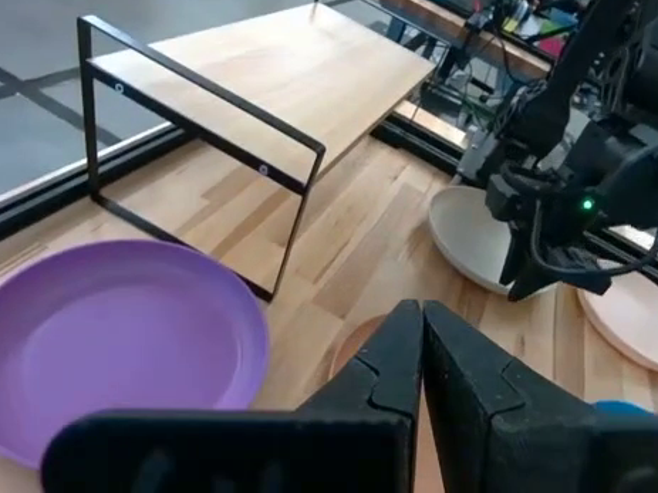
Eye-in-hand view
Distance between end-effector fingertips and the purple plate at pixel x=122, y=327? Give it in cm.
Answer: I estimate 33.3 cm.
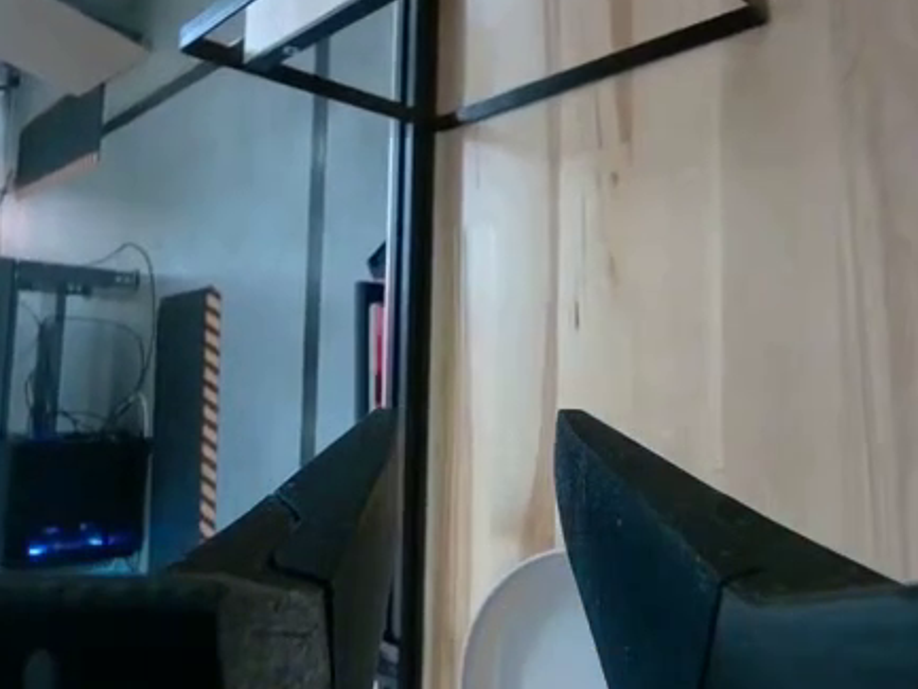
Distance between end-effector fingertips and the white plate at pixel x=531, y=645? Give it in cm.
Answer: I estimate 30.2 cm.
